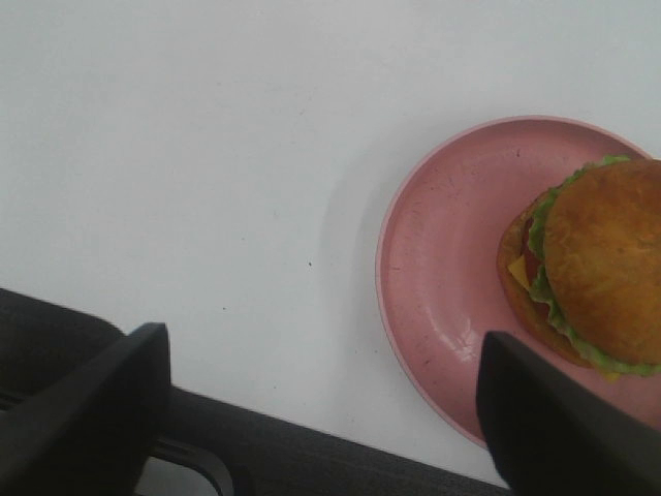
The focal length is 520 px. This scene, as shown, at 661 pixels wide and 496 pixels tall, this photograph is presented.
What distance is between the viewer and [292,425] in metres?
0.304

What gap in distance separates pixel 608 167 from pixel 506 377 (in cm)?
19.8

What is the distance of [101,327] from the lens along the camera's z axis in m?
0.311

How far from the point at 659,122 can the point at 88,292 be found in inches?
15.43

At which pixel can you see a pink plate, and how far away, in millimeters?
[444, 257], 320 millimeters

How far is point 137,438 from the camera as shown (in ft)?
0.328

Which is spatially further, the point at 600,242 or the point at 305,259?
the point at 305,259

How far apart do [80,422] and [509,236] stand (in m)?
0.269

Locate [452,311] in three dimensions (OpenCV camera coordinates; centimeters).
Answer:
(7.4, 5.0, 31.3)

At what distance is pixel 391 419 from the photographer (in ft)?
0.997

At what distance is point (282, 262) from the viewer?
1.052 feet

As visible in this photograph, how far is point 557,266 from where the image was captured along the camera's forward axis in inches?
10.02

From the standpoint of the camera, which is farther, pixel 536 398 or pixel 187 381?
pixel 187 381

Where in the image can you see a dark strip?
[310,456]

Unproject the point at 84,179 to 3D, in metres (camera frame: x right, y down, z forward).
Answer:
(-0.156, -0.032, 0.329)

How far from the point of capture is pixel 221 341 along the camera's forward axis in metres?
0.309

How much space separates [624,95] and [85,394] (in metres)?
0.390

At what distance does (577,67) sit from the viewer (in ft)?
1.198

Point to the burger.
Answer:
(604, 257)
